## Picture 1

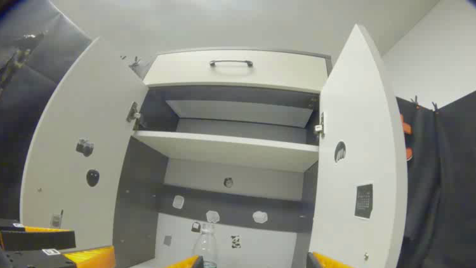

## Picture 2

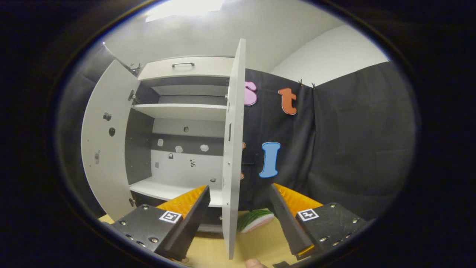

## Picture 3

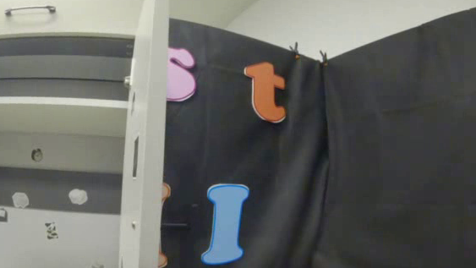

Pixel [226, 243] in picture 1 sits 599 mm from the camera.
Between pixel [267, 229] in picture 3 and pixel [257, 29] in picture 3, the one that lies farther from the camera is pixel [257, 29] in picture 3.
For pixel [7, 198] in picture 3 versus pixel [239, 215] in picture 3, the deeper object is pixel [239, 215] in picture 3.
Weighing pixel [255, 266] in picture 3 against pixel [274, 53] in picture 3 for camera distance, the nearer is pixel [255, 266] in picture 3.
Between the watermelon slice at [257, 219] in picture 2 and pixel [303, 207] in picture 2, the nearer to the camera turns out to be pixel [303, 207] in picture 2.
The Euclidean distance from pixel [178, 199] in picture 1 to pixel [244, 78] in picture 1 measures 505 mm.
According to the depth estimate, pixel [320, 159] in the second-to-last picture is 801 mm from the camera.
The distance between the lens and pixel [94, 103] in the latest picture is 422 mm.
